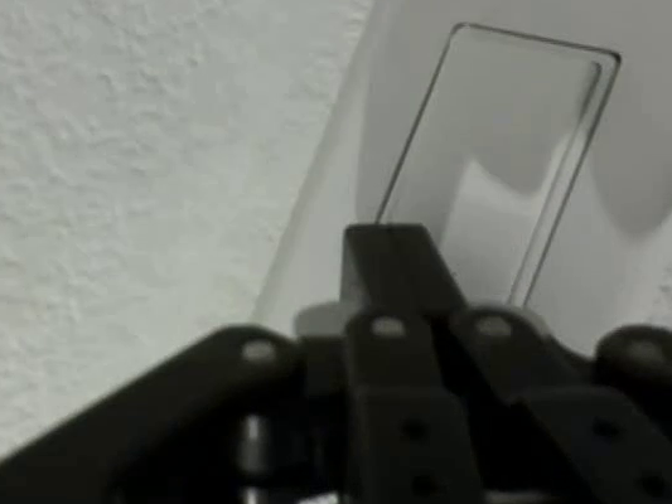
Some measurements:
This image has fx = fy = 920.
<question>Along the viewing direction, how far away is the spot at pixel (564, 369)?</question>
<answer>0.123 metres</answer>
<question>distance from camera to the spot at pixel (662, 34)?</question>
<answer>0.178 metres</answer>
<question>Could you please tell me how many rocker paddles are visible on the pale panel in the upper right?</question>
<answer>Just one</answer>
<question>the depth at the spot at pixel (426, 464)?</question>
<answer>0.095 metres</answer>
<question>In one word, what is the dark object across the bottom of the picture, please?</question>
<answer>Gripper</answer>
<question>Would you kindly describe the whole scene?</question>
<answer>A dark robot gripper reaches up from the bottom of the picture towards a smooth, pale panel with a rectangular piece set into it. The panel appears tilted in the view, and a rough, textured white surface fills the left side. Soft shadows fall across the panel.</answer>
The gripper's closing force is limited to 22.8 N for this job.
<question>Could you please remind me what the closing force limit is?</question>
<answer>The closing force limit is 22.8 N.</answer>
